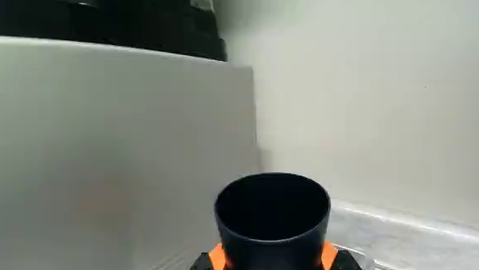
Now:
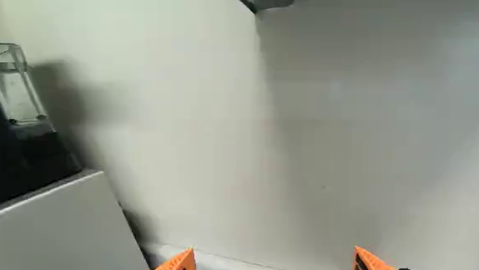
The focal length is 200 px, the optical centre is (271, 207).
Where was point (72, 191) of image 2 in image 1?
[228, 71]
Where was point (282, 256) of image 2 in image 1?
[445, 197]
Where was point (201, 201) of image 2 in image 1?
[344, 120]
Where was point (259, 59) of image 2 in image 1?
out of view
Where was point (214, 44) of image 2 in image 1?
out of view
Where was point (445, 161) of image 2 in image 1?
out of view
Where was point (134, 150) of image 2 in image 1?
[276, 58]
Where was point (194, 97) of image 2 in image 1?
out of view
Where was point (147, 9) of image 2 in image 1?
out of view
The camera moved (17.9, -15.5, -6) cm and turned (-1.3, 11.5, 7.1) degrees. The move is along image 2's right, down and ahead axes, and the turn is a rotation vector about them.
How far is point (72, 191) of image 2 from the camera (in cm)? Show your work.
Match in image 1: (228, 71)
Lens distortion: small
Corrected for the turn = (228, 71) rotated by (1.3, -11.5, -7.1) degrees = (163, 63)
Shift in y = 63 − 191 = -128 px
Pixels from centre = 63 − 207 = -144 px
Depth = (focal length × move down − pixels from centre × move ahead) ÷ shift = (200 × (-15.5) − (-144) × (-6)) ÷ (-128) = (-3100 − 864) ÷ (-128) = -3964 ÷ (-128) = 31.0 cm
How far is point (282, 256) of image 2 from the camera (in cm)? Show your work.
Match in image 1: (445, 197)
Lens distortion: small
Corrected for the turn = (445, 197) rotated by (1.3, -11.5, -7.1) degrees = (382, 178)
Shift in x = 382 − 282 = 100 px
Pixels from centre = 382 − 271 = 111 px
Depth = (focal length × move right − pixels from centre × move ahead) ÷ shift = (200 × 17.9 − 111 × (-6)) ÷ 100 = (3580 − (-666)) ÷ 100 = 4246 ÷ 100 = 42.5 cm
